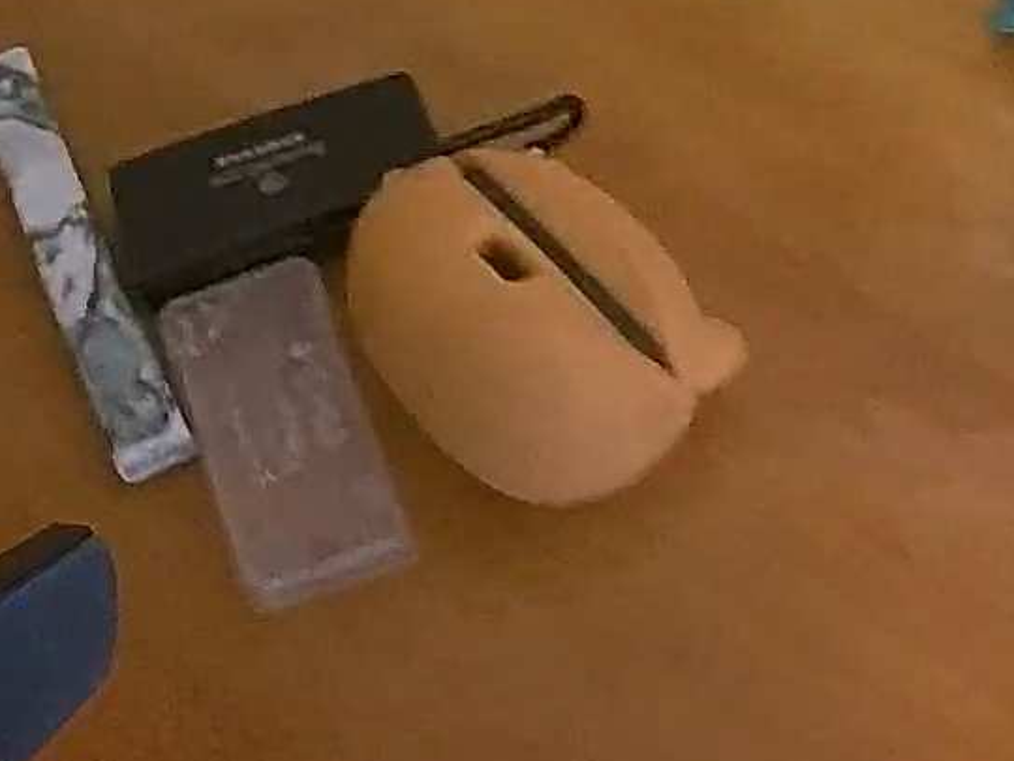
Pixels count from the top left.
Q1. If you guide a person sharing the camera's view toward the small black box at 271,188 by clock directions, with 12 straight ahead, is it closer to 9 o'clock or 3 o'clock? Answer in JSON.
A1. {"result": "9 o'clock"}

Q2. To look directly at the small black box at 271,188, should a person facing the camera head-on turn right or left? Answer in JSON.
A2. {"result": "right"}

